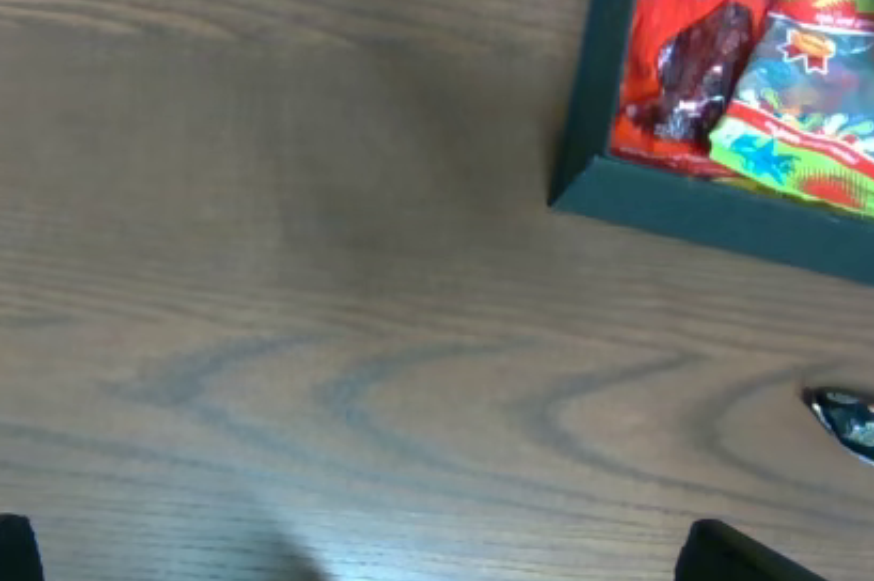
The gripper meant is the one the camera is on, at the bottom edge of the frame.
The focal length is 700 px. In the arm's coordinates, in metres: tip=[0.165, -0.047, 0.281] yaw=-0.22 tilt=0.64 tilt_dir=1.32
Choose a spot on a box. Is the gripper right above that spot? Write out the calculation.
Box: at (605, 189)
Where the gripper would land: (333, 470)
Offset right in the image: about 0.140 m
Offset up in the image: about 0.147 m
Image right, in the arm's axes = (cos(yaw), sin(yaw)) = (cos(-0.22), sin(-0.22)) = (0.976, -0.218)
Image up, in the arm's axes = (-sin(yaw), cos(yaw)) = (0.218, 0.976)
Move = offset right * image right + offset up * image up = 0.140 * (0.976, -0.218) + 0.147 * (0.218, 0.976) = (0.169, 0.113) m
Target = tip + move = (0.165, -0.047) + (0.169, 0.113) = (0.334, 0.066) m
Distance to move = sqrt(0.169^2 + 0.113^2) = 0.203 m
Lined up (within 0.02 m)? 0.203 >= 0.02, so no
